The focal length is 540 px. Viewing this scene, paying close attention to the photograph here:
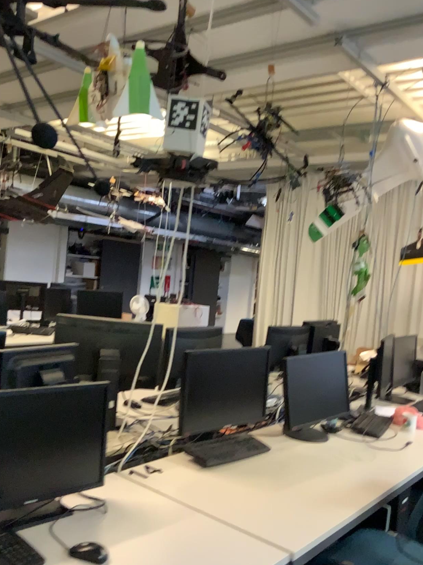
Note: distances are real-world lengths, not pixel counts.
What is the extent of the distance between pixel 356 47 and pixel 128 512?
2.57 metres

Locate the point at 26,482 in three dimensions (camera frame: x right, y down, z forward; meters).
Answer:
(-0.58, 0.63, 1.70)

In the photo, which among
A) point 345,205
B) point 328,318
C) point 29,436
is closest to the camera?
point 29,436

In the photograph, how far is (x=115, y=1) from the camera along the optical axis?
1.32m

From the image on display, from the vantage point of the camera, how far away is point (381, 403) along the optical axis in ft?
12.2

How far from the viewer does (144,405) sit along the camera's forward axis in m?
2.95

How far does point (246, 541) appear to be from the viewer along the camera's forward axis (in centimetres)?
166

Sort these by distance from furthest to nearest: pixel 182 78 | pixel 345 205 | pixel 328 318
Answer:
pixel 328 318, pixel 345 205, pixel 182 78

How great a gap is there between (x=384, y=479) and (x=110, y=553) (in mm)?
1295

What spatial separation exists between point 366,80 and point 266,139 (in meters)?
1.24

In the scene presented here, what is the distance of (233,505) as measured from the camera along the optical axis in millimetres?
1921

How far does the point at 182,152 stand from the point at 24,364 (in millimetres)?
1098

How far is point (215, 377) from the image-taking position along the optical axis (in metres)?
2.39

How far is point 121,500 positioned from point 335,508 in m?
0.79

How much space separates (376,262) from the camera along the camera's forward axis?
4.73 m

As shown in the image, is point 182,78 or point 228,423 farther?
point 228,423

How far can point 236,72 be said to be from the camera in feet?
11.5

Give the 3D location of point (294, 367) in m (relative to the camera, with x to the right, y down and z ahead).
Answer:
(0.43, 0.44, 2.81)

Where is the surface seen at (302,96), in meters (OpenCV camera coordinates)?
(0.75, -1.54, 4.52)

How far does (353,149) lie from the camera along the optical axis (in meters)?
3.17

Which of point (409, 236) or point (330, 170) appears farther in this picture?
point (409, 236)

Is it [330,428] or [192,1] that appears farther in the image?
[330,428]

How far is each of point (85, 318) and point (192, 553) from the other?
159 cm
